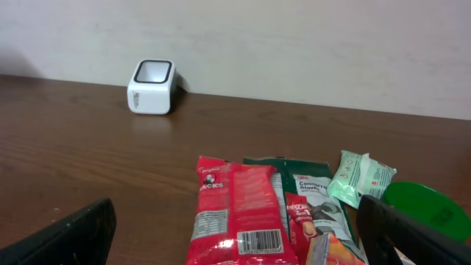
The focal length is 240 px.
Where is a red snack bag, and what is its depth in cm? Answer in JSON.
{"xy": [302, 224], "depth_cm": 26.7}
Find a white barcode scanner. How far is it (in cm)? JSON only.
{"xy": [152, 83], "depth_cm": 49.5}
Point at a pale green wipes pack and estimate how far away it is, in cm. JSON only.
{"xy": [363, 176], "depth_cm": 33.7}
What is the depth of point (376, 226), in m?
0.082
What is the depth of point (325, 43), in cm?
52.9
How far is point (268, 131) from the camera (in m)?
0.482
